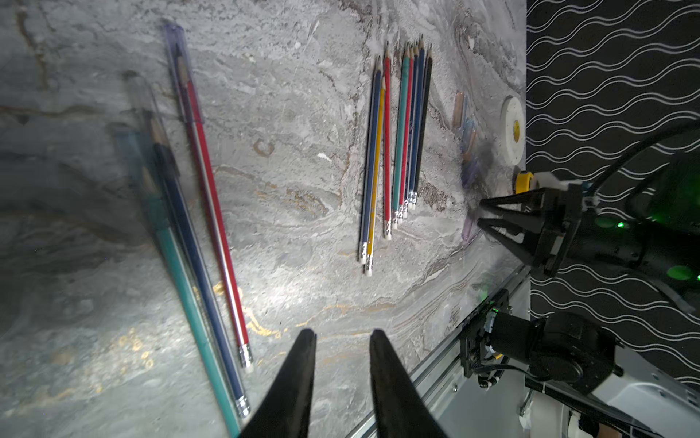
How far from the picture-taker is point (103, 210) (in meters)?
0.12

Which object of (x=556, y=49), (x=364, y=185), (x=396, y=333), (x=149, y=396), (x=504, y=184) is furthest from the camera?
(x=556, y=49)

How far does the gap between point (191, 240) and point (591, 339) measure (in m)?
0.48

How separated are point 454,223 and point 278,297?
0.887ft

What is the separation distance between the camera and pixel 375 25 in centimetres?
23.3

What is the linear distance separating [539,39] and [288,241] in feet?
2.46

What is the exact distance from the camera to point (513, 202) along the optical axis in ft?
1.16

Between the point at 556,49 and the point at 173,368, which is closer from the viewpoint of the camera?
the point at 173,368

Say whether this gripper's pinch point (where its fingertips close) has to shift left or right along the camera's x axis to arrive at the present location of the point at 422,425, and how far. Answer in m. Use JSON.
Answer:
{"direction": "right", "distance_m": 0.018}

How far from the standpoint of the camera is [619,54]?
1.604 feet

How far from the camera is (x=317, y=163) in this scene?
0.20m

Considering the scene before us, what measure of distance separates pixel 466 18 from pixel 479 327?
44.6 cm

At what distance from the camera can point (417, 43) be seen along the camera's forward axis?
275 millimetres

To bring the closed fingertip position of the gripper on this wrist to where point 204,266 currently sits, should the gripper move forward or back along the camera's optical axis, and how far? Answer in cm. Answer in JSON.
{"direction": "forward", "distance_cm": 4.8}

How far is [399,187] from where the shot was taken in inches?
10.10

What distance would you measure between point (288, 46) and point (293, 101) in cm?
3.5

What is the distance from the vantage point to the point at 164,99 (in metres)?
0.13

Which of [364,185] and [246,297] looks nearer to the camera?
[246,297]

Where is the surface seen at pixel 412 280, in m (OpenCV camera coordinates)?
(0.080, 0.080, 0.287)

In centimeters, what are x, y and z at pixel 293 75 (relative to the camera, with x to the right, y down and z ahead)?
(-3.7, -9.0, 18.0)

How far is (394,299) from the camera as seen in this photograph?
0.27 meters

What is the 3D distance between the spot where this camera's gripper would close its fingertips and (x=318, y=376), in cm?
13.6

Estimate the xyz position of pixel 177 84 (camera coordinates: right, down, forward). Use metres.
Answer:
(-0.092, -0.063, 0.134)

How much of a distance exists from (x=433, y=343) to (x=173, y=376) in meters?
0.29

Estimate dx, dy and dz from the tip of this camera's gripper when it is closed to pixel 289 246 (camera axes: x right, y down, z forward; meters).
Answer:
(-0.041, -0.023, 0.086)

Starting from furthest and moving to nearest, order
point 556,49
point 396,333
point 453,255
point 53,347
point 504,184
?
point 556,49, point 504,184, point 453,255, point 396,333, point 53,347
